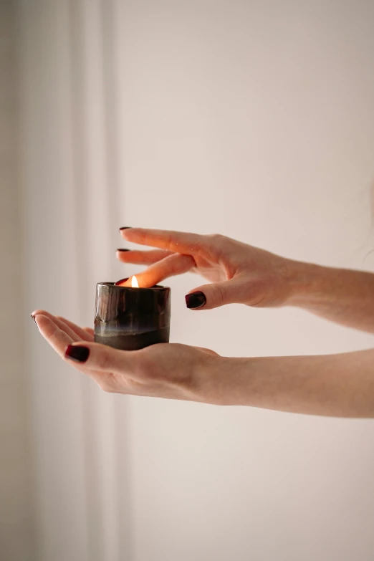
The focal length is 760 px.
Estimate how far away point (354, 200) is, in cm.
93.3
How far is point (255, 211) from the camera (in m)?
1.01
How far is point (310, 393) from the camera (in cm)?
72.0
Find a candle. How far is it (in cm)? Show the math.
Location: (132, 315)
Endpoints: (95, 315), (169, 315)
Size in pixels = 169 − 95 = 74 px
Actual size ≈ 7.0 cm
Distance from the camera = focal length × actual size / size in pixels = 760 × 7.0 / 74 = 71.9 cm
